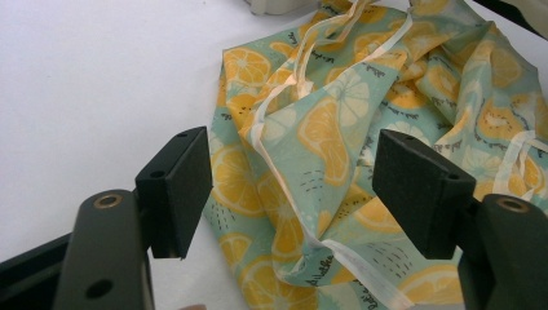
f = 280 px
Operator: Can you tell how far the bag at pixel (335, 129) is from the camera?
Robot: 15.9 cm.
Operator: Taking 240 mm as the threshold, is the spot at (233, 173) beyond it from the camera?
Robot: Nope.
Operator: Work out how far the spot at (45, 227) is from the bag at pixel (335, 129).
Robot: 17.1 cm.
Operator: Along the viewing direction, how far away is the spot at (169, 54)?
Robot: 24.7 cm.
